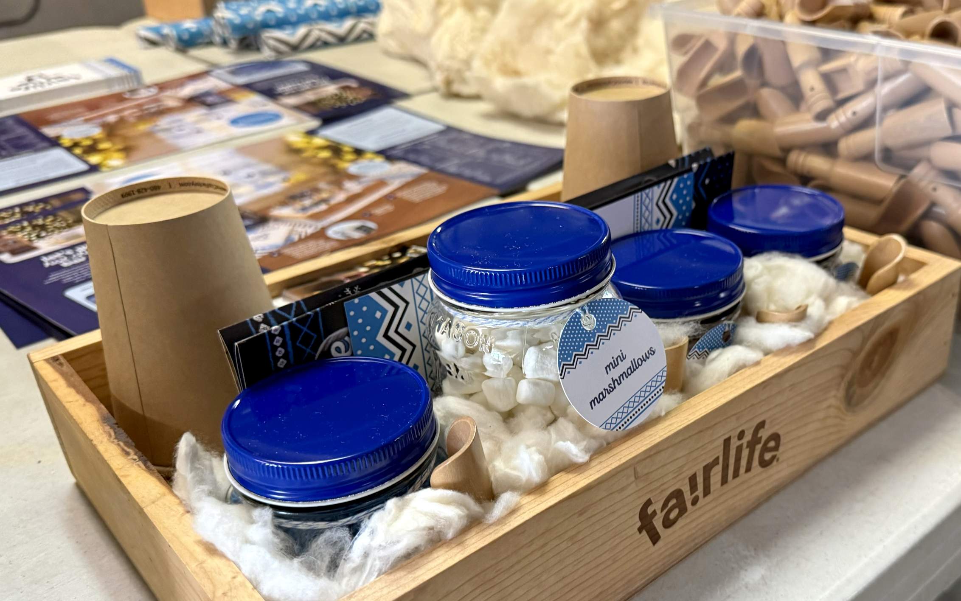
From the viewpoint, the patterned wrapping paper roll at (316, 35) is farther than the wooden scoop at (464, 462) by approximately 33 inches.
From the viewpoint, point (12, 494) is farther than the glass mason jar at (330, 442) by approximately 5 inches.
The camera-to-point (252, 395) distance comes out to 17 inches.
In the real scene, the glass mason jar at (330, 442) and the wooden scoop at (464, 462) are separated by 2 inches, point to point.
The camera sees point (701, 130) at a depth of 27 inches.
